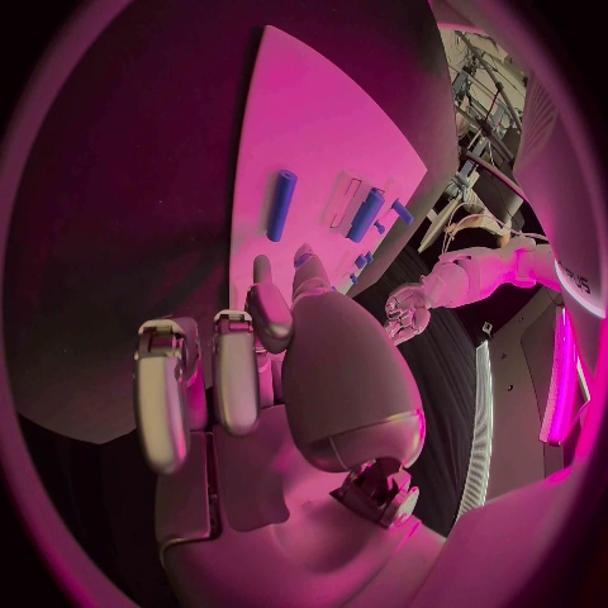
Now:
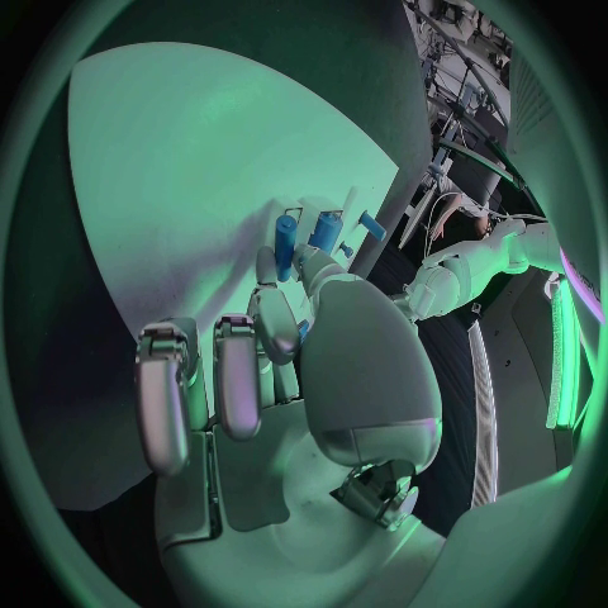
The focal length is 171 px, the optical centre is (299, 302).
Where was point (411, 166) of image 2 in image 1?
[437, 171]
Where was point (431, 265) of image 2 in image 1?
[446, 261]
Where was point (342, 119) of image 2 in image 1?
[392, 126]
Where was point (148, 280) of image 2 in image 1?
[260, 193]
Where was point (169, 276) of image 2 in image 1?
[273, 197]
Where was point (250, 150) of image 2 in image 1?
[340, 132]
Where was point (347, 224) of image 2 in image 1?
[385, 205]
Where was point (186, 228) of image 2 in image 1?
[295, 167]
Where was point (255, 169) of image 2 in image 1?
[340, 145]
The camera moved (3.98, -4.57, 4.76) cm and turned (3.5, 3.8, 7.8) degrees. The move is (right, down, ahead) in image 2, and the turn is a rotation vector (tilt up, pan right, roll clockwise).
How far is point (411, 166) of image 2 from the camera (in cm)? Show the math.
In image 1: (437, 171)
Lens distortion: too large to triangulate
Depth by eye ≈ 30.3 cm
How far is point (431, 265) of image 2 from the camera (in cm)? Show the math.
In image 1: (446, 261)
Lens distortion: too large to triangulate
Depth by eye ≈ 30.5 cm
